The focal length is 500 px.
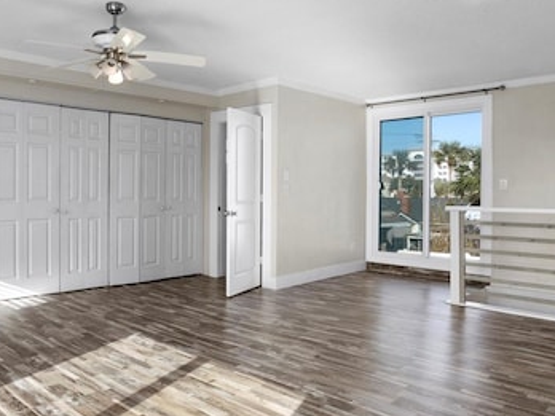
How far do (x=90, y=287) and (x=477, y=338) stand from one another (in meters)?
4.03

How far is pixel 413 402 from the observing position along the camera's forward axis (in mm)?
2900

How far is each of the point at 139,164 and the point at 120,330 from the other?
8.44 ft

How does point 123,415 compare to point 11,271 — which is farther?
point 11,271

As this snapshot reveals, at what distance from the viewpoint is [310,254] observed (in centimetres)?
661

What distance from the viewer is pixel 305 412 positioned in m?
2.68

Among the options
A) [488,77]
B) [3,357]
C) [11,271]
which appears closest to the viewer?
[3,357]

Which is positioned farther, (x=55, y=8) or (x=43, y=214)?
(x=43, y=214)

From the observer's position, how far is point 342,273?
718cm

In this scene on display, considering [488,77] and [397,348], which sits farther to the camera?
[488,77]

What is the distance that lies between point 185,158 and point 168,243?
1160 mm

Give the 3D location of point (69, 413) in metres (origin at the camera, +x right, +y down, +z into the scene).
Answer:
(-1.10, 1.09, 2.51)

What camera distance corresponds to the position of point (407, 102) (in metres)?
7.23

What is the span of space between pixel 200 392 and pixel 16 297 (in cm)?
313

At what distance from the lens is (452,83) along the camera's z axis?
256 inches

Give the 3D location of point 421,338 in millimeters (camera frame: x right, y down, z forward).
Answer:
(1125, 1042, 4166)

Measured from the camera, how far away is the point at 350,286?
6349 millimetres

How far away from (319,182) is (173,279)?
2338mm

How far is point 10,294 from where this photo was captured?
16.1ft

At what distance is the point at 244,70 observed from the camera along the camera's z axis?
5582 mm

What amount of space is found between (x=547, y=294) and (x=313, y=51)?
3.91 meters

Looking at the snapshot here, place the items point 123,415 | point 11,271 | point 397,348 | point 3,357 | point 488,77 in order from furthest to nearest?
point 488,77, point 11,271, point 397,348, point 3,357, point 123,415

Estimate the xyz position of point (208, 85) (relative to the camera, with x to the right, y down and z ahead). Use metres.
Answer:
(-0.90, -1.56, 6.22)
